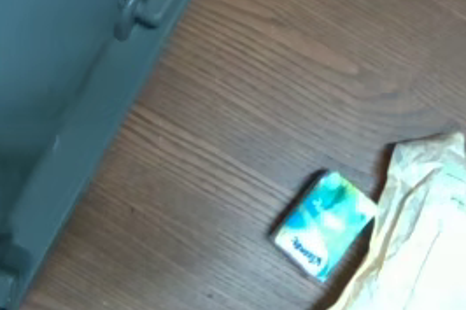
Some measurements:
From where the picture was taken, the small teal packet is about 0.44 m away.
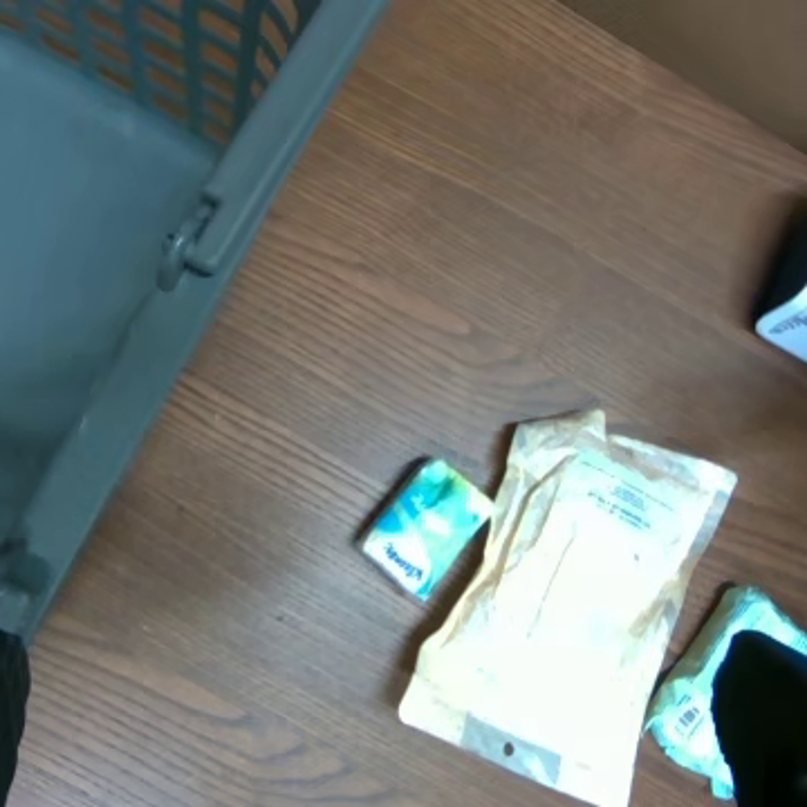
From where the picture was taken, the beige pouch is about 0.44 m away.
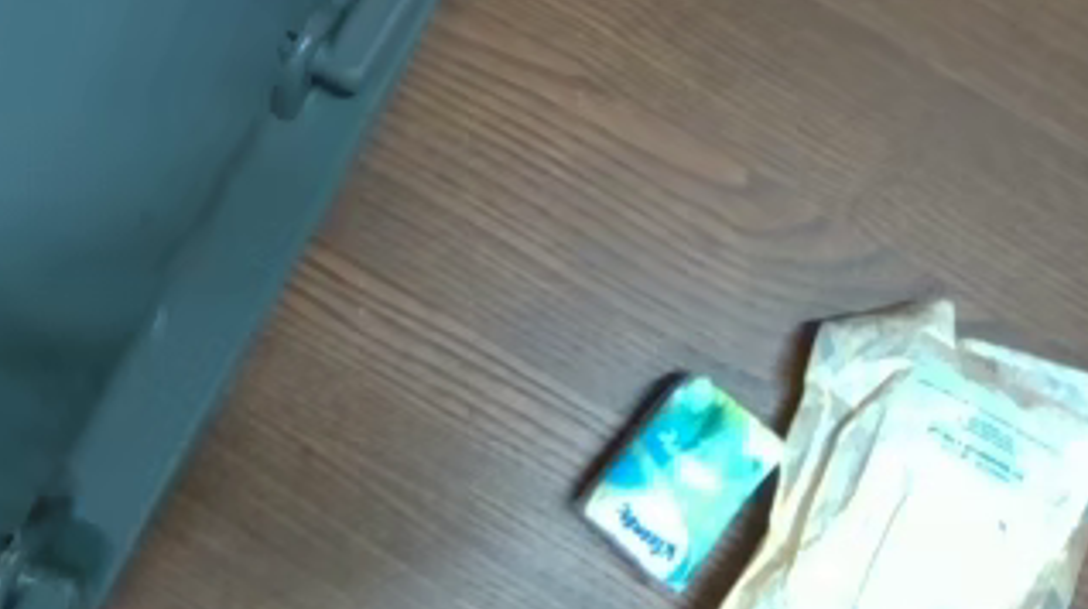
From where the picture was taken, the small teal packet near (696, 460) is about 0.44 m away.
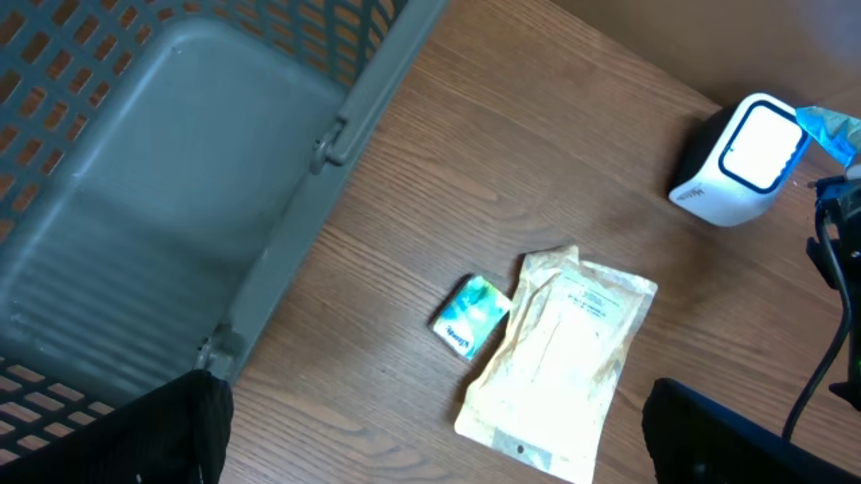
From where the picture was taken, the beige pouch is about 0.44 m away.
